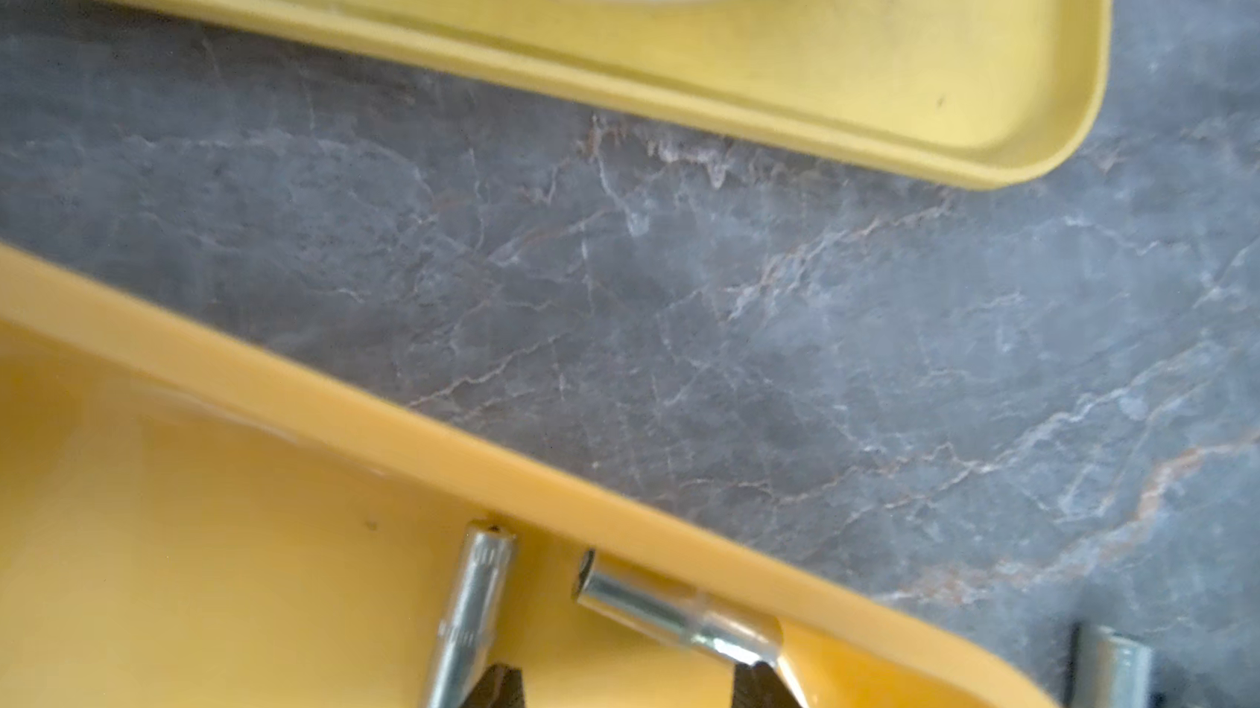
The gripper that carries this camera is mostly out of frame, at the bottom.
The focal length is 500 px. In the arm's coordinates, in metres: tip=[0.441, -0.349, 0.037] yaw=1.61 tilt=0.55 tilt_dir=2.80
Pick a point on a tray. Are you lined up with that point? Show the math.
Tray: pixel (916, 62)
Spot straight below the gripper: (606, 636)
Gap right in the picture: about 0.086 m
Gap up in the picture: about 0.138 m
Picture right, in the arm's axes = (cos(yaw), sin(yaw)) = (cos(1.61), sin(1.61)) = (-0.039, 0.999)
Picture up, in the arm's axes = (-sin(yaw), cos(yaw)) = (-0.999, -0.039)
Move = gap right * picture right + gap up * picture up = 0.086 * (-0.039, 0.999) + 0.138 * (-0.999, -0.039) = (-0.141, 0.081) m
Goal = tip + move = (0.441, -0.349) + (-0.141, 0.081) = (0.300, -0.268) m
Length of the move = sqrt((-0.141)^2 + 0.081^2) = 0.163 m
Lined up (within 0.02 m)? 0.163 >= 0.02, so no
